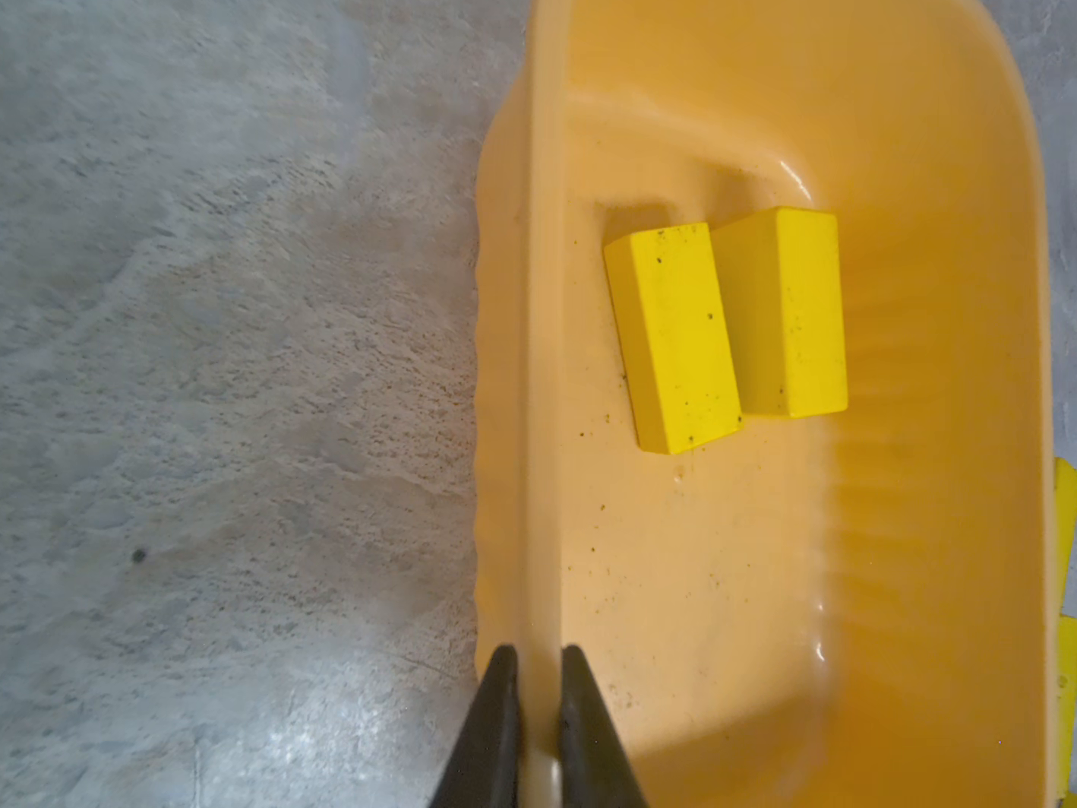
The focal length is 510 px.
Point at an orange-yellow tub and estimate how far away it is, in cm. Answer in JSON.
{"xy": [797, 584], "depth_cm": 19.7}
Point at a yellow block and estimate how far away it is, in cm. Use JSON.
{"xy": [661, 264], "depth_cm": 15.1}
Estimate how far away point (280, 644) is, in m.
0.12
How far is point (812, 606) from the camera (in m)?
0.20
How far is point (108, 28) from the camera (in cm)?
10.3
